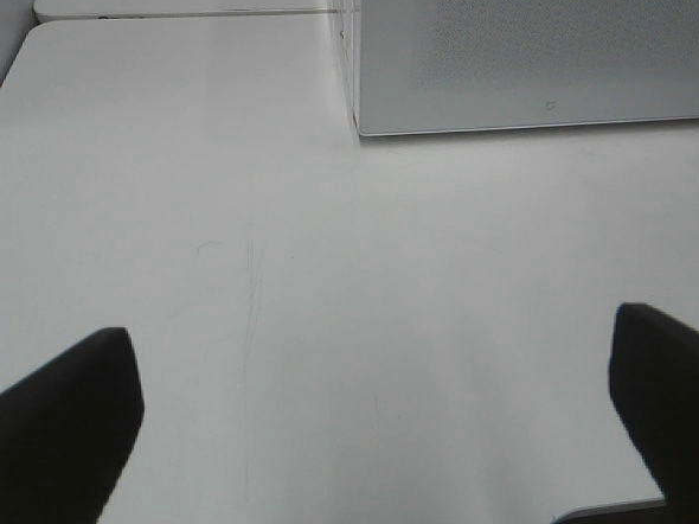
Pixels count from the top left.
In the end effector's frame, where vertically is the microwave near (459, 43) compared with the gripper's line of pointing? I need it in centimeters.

3.3 centimetres up

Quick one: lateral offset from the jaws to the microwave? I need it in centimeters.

7.2 centimetres right

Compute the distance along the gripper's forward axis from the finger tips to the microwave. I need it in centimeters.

39.2 centimetres

